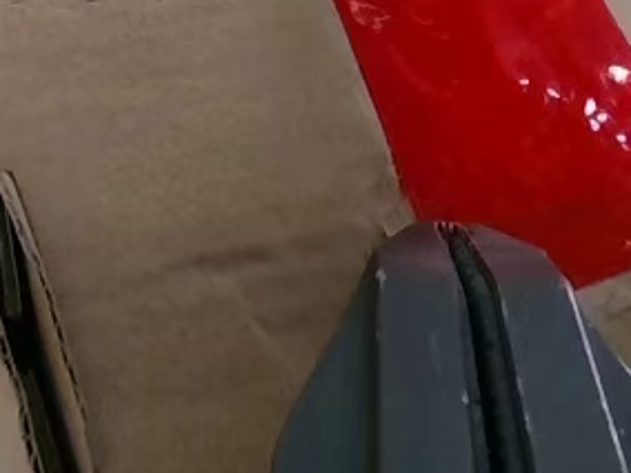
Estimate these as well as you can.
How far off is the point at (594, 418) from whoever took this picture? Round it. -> 6 centimeters.
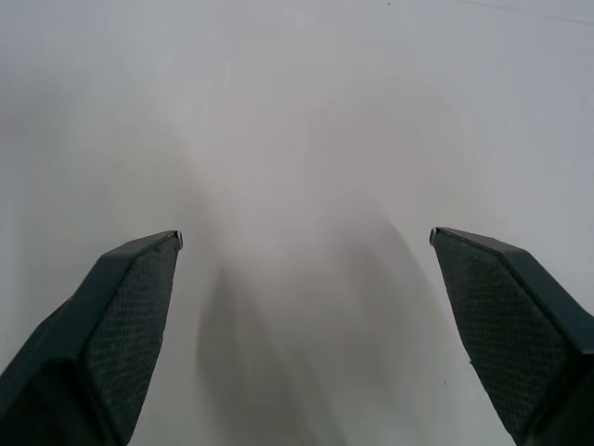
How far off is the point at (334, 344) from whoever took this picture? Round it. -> 11 centimeters.
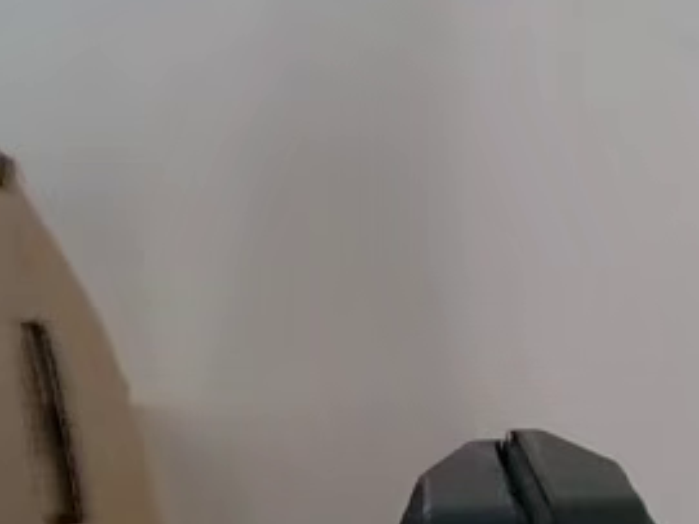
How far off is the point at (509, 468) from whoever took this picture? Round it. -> 8 centimeters.
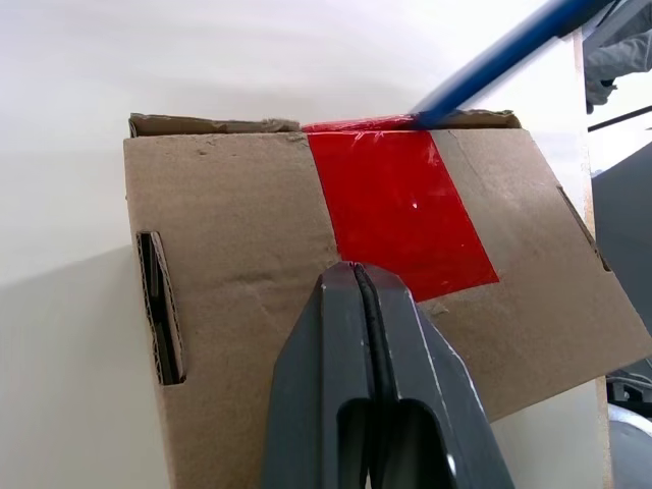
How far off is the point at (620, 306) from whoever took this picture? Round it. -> 13 centimeters.
